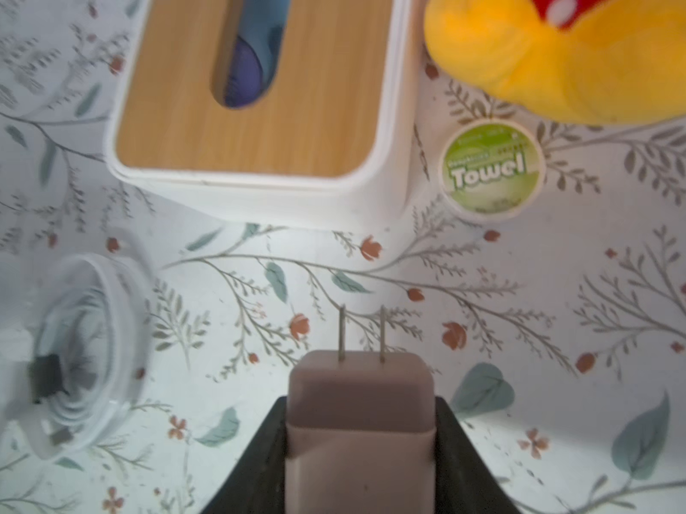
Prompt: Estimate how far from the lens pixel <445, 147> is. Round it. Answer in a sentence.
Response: The camera is separated from pixel <445, 147> by 13 centimetres.

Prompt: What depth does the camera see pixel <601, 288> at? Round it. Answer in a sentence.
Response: The depth of pixel <601, 288> is 12 centimetres.

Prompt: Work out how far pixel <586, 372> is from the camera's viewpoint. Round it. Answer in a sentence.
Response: The camera's distance to pixel <586, 372> comes out to 11 centimetres.

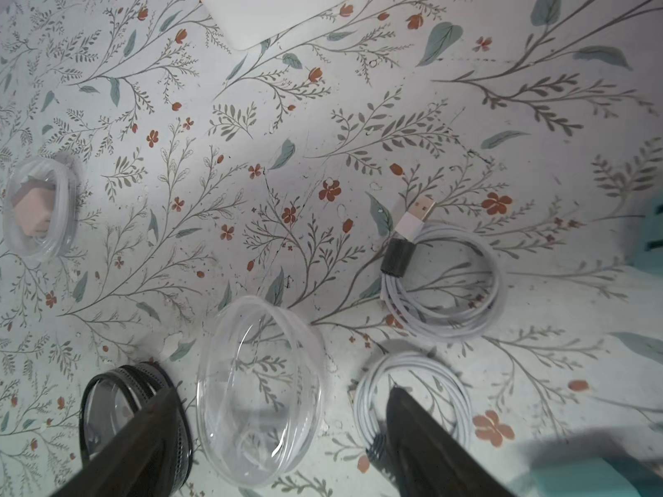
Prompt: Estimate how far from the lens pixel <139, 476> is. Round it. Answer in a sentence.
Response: The camera is separated from pixel <139, 476> by 6 centimetres.

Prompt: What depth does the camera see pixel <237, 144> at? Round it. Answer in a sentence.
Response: The depth of pixel <237, 144> is 23 centimetres.

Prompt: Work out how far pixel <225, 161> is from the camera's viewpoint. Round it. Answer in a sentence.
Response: The camera's distance to pixel <225, 161> comes out to 24 centimetres.

